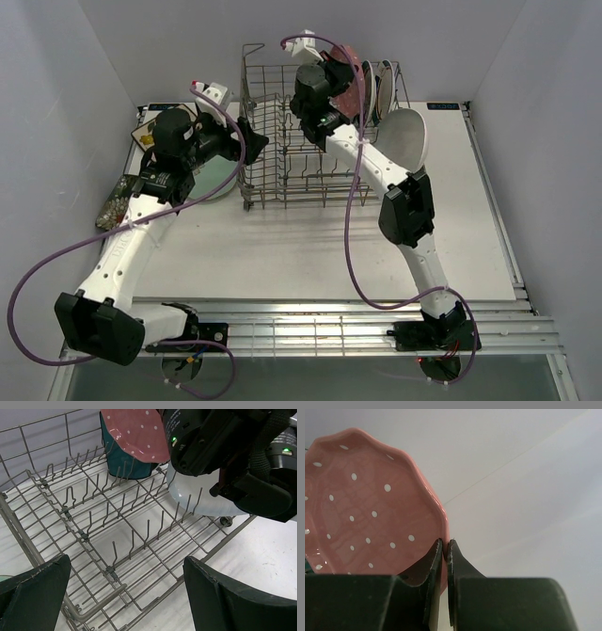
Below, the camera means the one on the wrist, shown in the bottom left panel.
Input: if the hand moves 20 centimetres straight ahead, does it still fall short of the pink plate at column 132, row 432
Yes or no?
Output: yes
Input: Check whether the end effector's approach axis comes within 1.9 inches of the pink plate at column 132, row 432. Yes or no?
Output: no
